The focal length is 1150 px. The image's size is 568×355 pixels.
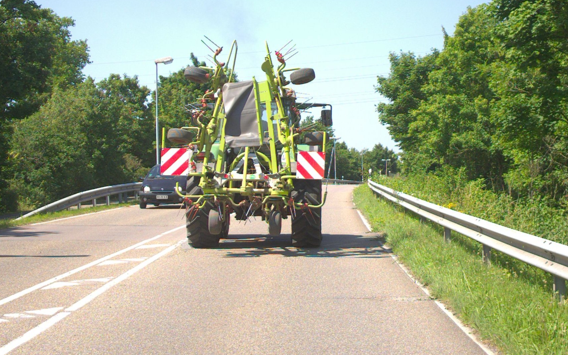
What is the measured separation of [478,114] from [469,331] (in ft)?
127

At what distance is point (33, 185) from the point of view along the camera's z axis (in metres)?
50.5

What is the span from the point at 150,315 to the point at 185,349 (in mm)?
2086

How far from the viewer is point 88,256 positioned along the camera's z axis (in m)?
17.7

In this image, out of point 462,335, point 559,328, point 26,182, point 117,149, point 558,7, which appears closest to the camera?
point 559,328

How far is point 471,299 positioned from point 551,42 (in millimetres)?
12392

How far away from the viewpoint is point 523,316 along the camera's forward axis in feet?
30.4

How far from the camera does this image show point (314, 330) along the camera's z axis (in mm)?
10197

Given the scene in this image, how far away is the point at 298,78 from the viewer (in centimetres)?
1820

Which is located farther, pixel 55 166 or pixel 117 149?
pixel 117 149

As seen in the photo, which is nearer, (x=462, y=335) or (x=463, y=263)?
(x=462, y=335)

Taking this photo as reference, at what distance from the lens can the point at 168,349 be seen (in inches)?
360

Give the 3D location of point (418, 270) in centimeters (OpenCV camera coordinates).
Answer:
(179, 124, 1535)

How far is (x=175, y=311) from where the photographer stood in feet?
37.3

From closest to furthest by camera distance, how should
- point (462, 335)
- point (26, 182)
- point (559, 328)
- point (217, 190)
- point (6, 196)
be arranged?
point (559, 328) < point (462, 335) < point (217, 190) < point (6, 196) < point (26, 182)

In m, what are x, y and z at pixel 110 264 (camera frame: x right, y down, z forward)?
(-2.48, 1.24, 16.32)

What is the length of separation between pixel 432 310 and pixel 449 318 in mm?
607

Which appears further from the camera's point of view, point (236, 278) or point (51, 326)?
point (236, 278)

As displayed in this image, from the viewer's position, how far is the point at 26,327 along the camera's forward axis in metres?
10.3

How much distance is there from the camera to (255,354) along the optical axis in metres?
8.84

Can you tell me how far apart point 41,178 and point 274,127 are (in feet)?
122

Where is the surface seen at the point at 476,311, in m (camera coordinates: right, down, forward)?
(1.75, 1.21, 10.41)

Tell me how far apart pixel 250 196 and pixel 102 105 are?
145ft
